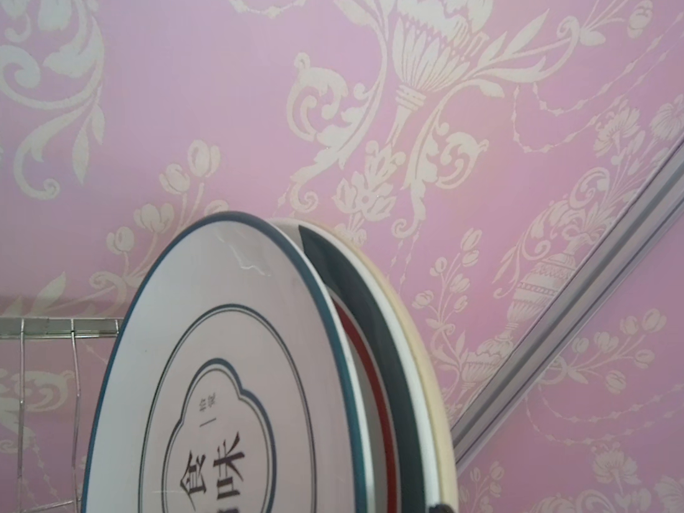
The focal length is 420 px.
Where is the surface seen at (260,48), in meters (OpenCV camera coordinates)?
(-0.051, -0.120, 0.270)

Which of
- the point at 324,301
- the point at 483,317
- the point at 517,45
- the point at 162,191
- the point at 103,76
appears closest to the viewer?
the point at 324,301

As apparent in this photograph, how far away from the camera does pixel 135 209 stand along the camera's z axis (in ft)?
0.96

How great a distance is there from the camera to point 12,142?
0.815ft

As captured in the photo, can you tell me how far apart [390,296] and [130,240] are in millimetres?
241

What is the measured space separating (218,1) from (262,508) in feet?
0.81

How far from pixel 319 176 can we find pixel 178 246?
0.510 feet

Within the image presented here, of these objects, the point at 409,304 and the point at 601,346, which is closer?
the point at 409,304

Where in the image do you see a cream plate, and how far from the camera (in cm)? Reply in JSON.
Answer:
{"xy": [436, 406], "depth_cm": 11.6}

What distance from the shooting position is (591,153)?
16.30 inches

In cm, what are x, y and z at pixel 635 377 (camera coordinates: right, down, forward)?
(32.6, 12.7, 46.5)

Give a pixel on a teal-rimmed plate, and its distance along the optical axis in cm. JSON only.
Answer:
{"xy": [212, 379], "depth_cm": 17.2}

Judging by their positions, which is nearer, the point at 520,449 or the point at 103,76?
the point at 103,76

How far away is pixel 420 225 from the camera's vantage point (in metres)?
0.39

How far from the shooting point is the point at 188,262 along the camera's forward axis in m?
0.19

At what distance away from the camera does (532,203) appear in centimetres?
42.3

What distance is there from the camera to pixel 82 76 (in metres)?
0.24

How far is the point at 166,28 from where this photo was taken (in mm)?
248

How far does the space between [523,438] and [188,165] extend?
1.731 feet
